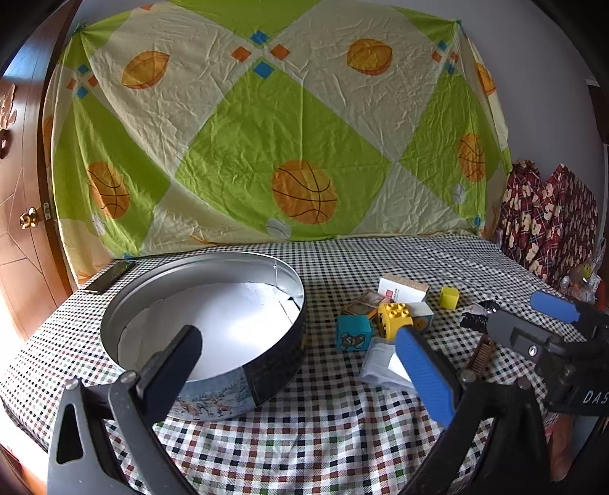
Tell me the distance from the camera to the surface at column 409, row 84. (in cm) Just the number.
47.3
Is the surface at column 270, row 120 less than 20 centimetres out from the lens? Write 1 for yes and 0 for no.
0
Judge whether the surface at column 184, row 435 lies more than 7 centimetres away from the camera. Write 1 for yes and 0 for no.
1
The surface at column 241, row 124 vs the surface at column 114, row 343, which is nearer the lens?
surface at column 114, row 343
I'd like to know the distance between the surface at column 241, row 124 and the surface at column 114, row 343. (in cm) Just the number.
47.8
